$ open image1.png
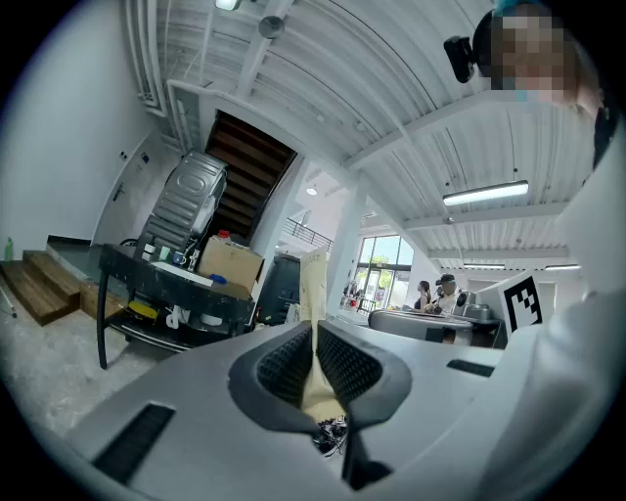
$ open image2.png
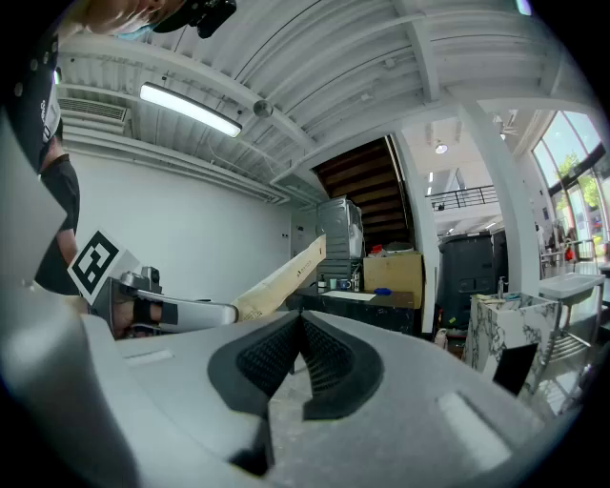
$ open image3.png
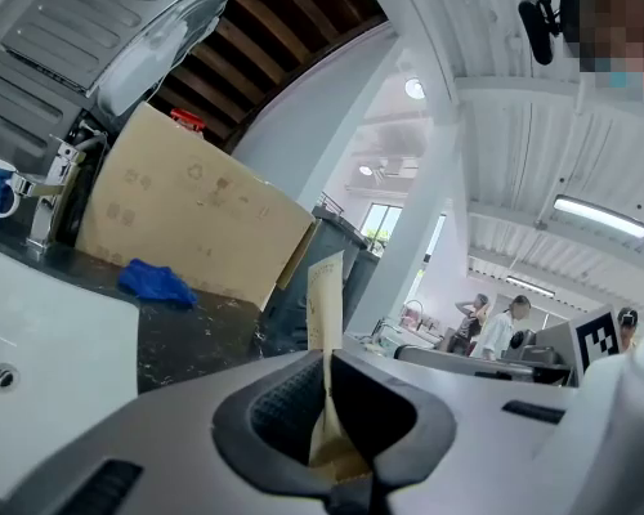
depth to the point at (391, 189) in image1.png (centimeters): 219
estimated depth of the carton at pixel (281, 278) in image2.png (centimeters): 18
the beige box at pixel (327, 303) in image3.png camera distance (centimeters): 11
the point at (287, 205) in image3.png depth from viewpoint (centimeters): 50
